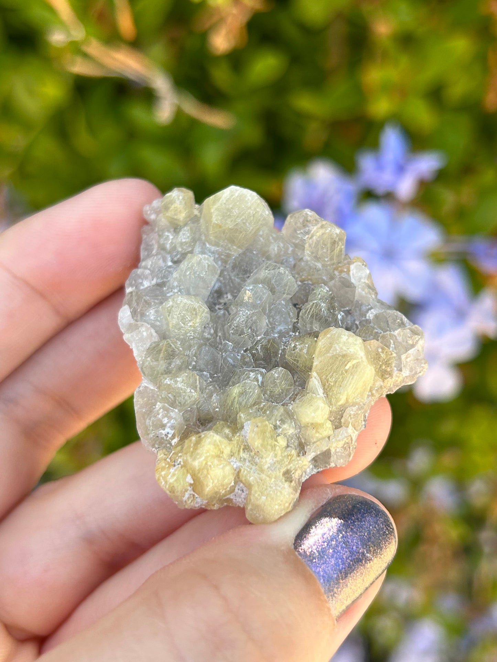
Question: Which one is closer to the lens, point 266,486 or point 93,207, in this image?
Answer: point 266,486

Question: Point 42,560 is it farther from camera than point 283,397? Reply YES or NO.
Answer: YES

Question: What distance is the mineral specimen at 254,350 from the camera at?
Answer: ~12.0 cm

